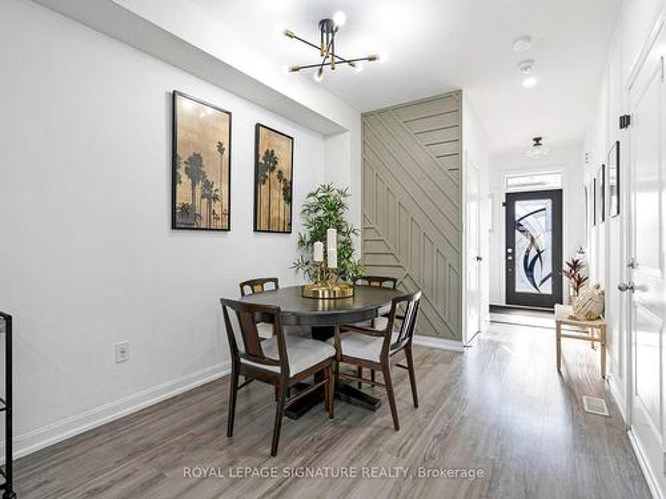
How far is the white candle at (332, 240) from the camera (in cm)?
258.0
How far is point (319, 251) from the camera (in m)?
2.652
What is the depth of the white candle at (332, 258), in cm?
257.0
